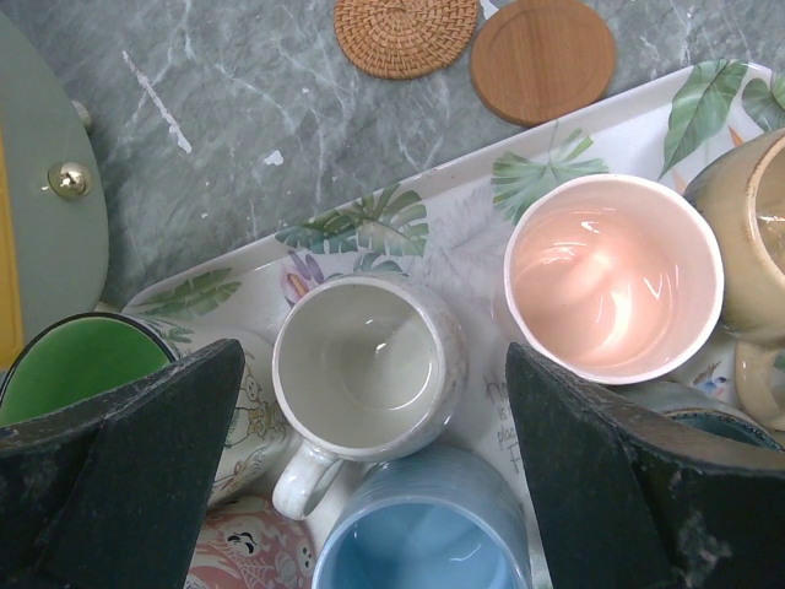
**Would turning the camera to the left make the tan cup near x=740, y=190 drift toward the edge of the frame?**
Yes.

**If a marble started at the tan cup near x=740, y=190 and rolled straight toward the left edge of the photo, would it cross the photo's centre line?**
Yes.

